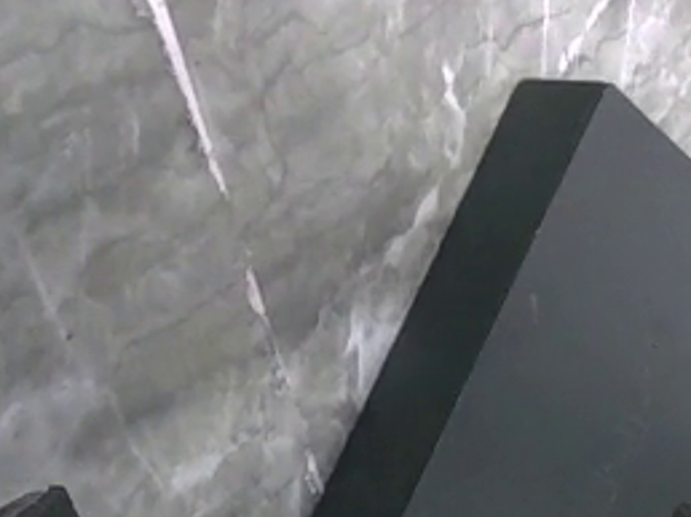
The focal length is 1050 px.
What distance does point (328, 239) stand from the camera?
0.672 ft

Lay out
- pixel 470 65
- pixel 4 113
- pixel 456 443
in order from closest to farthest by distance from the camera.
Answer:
pixel 4 113
pixel 456 443
pixel 470 65

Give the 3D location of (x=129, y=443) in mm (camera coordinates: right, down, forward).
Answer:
(-39, 33, 188)

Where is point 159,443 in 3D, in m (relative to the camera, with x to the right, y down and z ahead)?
(-0.034, 0.034, 0.191)

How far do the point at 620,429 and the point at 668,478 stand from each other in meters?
0.023

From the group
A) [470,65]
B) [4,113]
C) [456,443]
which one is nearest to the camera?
[4,113]

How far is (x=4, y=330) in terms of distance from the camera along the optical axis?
0.571 feet

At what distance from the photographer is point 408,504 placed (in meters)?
0.192

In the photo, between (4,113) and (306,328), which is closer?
(4,113)

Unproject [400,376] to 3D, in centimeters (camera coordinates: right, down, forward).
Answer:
(1.1, 2.4, 21.0)

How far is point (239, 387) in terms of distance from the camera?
199 millimetres

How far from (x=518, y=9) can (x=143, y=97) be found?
83 mm

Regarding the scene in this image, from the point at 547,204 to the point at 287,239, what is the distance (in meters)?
0.049

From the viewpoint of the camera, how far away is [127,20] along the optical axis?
7.02 inches

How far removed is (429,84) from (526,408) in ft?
0.218

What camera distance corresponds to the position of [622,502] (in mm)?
225

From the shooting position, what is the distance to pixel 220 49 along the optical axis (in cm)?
18.8

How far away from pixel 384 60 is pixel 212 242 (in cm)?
4.9

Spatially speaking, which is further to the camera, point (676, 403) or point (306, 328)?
point (676, 403)

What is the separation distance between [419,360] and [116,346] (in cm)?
5.9

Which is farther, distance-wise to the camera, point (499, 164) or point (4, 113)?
point (499, 164)

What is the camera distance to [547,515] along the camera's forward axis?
21.2 centimetres

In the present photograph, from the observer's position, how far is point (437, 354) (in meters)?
0.204
